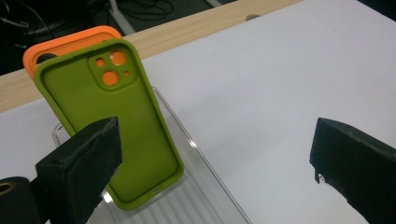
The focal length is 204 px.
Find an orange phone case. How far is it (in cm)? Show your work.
Location: (70, 42)
Opposite edges: (25, 66), (110, 26)
Apparent span = sqrt((110 - 25)^2 + (66 - 26)^2) = 94 px
Physical span ≈ 7.3 cm
Distance from the camera = focal length * physical span / apparent span = 204 * 7.3 / 94 = 15.8 cm
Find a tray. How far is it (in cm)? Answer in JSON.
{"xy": [205, 196], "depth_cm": 22.3}
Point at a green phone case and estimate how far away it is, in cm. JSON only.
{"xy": [137, 129], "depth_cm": 19.4}
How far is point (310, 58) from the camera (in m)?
0.355
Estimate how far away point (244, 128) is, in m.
0.272
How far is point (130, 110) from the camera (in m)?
0.186
